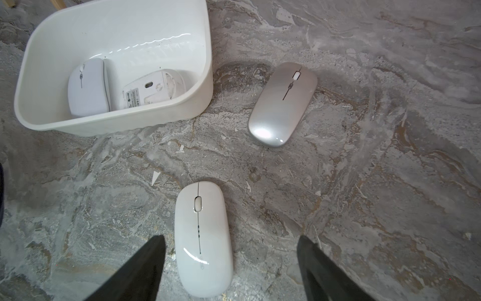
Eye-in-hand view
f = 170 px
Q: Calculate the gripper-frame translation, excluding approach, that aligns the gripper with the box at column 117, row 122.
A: Left by 0.138m / up by 0.023m.
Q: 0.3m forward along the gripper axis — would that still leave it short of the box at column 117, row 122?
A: No.
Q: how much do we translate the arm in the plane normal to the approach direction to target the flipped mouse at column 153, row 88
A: Left by 0.102m / up by 0.055m.
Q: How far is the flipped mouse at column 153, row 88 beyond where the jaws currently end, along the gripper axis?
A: 0.165m.
